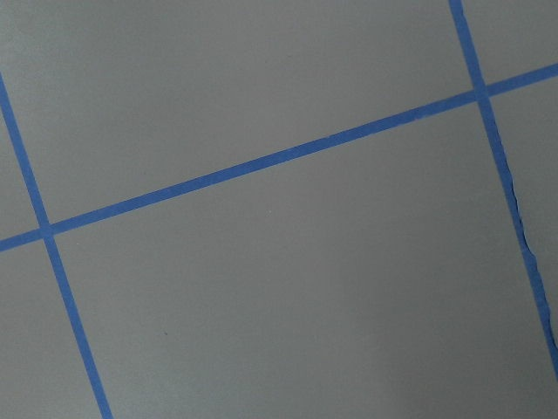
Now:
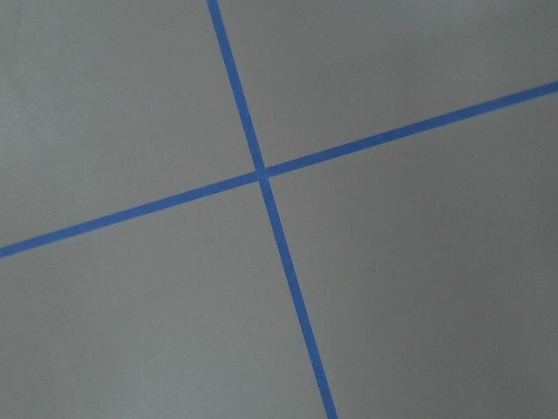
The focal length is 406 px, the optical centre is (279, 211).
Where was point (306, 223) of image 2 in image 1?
[94, 284]
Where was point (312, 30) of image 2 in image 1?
[92, 73]
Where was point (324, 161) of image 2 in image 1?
[110, 216]
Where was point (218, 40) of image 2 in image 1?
out of view
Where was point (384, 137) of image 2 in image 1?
[171, 191]
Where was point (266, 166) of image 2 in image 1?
[50, 223]
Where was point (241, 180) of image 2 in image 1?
[25, 237]
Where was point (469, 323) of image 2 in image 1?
[267, 389]
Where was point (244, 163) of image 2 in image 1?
[27, 220]
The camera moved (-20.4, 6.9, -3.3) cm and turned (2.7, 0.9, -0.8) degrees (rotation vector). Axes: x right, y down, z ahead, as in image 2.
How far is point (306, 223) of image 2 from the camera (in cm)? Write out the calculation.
Match in image 1: (94, 284)
Lens distortion: small
Corrected for the turn = (94, 284) rotated by (-2.7, -0.9, 0.8) degrees = (83, 302)
Disparity in x = 83 − 306 = -223 px
Pixels from centre = 83 − 279 = -196 px
Depth = (focal length × move right − pixels from centre × move ahead) / disparity = (406 × (-20.4) − (-196) × (-3.3)) / (-223) = (-8282.4 − 646.8) / (-223) = -8929.2 / (-223) = 40.0 cm
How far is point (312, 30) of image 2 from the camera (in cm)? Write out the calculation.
Match in image 1: (92, 73)
Lens distortion: small
Corrected for the turn = (92, 73) rotated by (-2.7, -0.9, 0.8) degrees = (89, 90)
Disparity in x = 89 − 312 = -223 px
Pixels from centre = 89 − 279 = -190 px
Depth = (focal length × move right − pixels from centre × move ahead) / disparity = (406 × (-20.4) − (-190) × (-3.3)) / (-223) = (-8282.4 − 627) / (-223) = -8909.4 / (-223) = 40.0 cm
